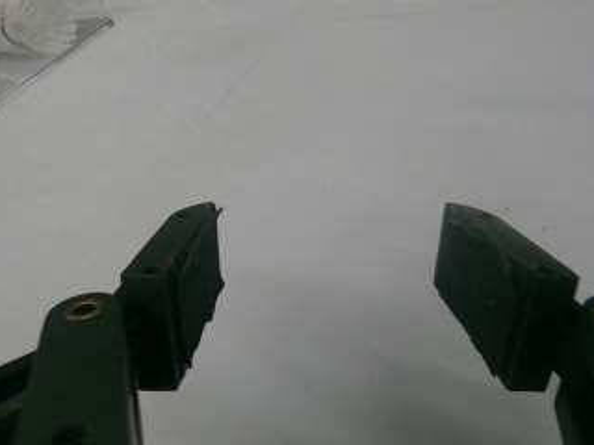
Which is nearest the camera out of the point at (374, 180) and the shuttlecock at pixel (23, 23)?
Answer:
the point at (374, 180)
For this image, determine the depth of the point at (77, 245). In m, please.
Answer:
0.198m
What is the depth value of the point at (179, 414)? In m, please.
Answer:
0.128m
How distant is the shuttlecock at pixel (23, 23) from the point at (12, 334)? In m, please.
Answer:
0.381m
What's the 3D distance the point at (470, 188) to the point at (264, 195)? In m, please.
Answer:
0.089m
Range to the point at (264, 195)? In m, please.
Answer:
0.189m
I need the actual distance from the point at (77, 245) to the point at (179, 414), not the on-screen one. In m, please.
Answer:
0.111m
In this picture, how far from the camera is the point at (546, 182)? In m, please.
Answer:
0.155m
